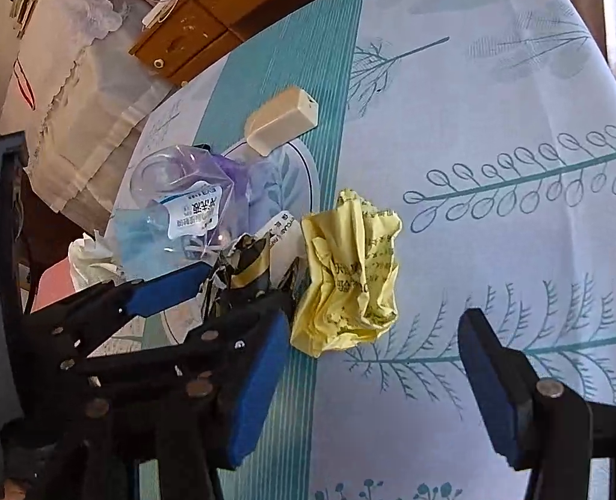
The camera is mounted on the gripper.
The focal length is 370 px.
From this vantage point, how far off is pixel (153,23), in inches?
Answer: 35.2 in.
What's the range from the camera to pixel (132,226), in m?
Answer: 0.275 m.
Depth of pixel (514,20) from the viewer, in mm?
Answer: 182 mm.
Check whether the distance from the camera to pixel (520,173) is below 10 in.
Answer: Yep.
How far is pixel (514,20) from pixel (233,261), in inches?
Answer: 9.1 in.
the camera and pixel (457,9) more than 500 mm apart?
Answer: Nope.
